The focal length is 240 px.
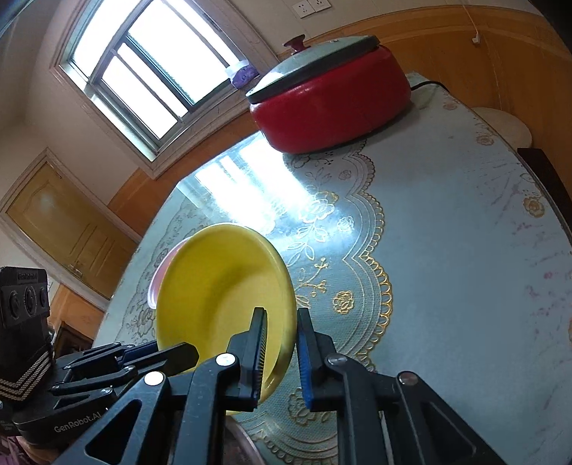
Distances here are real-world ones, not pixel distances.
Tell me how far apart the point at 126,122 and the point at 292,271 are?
2.050 metres

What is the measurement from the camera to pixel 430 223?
0.197m

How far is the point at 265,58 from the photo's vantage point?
993 mm

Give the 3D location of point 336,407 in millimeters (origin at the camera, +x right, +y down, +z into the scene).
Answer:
(17, 58, 61)

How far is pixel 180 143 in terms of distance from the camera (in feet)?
4.908

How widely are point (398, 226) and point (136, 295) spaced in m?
0.561

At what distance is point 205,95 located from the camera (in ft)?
4.230

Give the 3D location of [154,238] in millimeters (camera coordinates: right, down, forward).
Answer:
(-398, 10, 636)

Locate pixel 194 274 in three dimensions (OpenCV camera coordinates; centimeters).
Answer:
(-7.2, 3.3, 17.2)

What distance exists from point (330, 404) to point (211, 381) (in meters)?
0.040

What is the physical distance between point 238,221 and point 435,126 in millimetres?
363

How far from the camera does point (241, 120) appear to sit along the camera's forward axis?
4.241 ft

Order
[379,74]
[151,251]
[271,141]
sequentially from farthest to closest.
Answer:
[151,251] → [271,141] → [379,74]

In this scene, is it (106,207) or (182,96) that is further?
(106,207)

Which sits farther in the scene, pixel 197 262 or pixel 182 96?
pixel 182 96

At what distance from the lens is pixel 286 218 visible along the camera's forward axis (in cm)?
32.6

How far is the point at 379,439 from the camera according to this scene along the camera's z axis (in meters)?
0.038

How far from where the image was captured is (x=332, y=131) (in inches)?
14.20

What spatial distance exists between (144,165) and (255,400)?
2.098 metres

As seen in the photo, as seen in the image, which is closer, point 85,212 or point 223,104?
point 223,104

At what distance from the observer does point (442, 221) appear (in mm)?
190

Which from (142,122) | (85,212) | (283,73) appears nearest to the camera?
(283,73)

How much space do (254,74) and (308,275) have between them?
1.257 meters
